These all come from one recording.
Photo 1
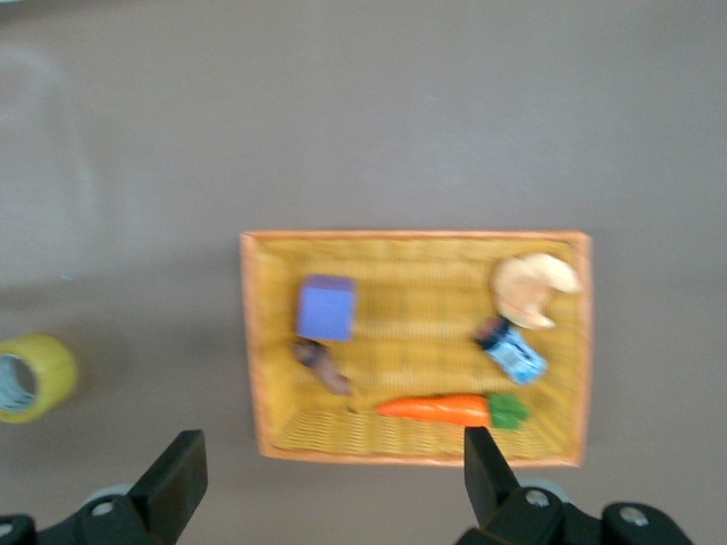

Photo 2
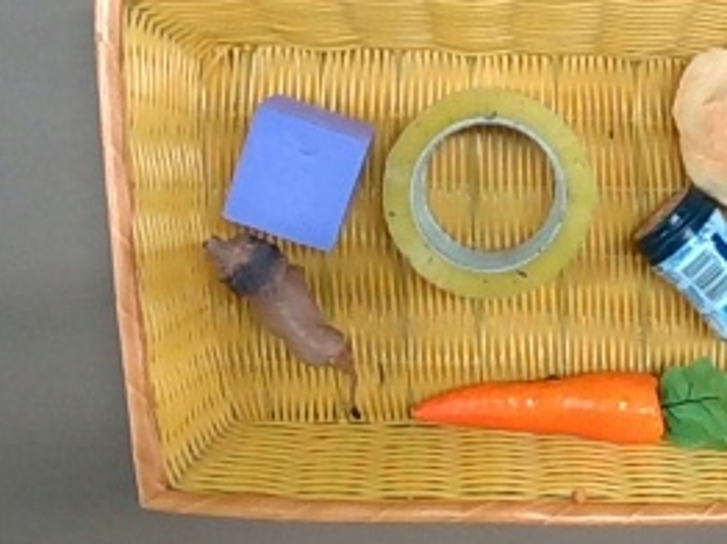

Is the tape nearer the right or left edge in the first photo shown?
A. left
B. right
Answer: A
